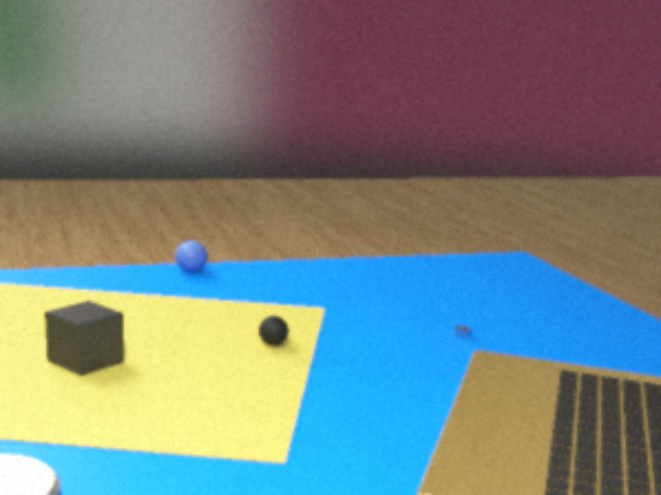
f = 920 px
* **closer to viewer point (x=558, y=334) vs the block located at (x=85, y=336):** the block located at (x=85, y=336)
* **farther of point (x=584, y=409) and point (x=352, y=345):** point (x=352, y=345)
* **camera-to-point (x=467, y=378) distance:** 0.84 m
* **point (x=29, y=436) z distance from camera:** 0.70 m
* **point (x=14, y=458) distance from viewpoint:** 0.60 m
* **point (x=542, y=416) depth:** 0.77 m
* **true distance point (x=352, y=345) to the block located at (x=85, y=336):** 0.27 m
